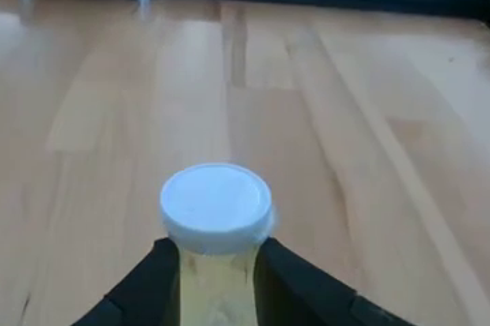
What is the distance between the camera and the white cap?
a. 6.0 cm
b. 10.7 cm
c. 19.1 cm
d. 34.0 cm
b

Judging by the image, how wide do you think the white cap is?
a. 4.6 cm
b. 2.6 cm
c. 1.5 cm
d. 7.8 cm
b

